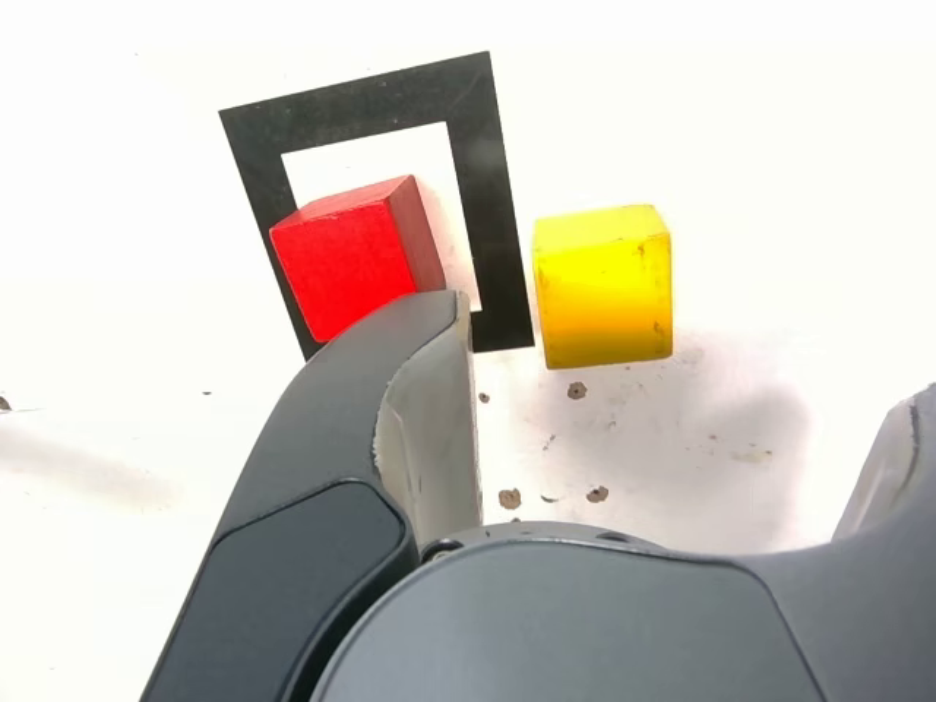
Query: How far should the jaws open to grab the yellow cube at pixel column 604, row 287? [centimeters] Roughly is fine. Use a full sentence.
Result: The real width of the yellow cube at pixel column 604, row 287 is roughly 4cm.
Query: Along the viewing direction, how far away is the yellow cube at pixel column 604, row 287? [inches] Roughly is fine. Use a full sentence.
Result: The camera sees the yellow cube at pixel column 604, row 287 at a depth of 7in.
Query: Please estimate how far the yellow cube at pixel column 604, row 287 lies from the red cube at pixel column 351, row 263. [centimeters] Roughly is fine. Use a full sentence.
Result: Going straight from the yellow cube at pixel column 604, row 287 to the red cube at pixel column 351, row 263 covers 8cm.
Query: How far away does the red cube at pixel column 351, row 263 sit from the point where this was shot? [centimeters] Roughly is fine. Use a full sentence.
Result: Seen from the camera, the red cube at pixel column 351, row 263 lies at a depth of 18cm.
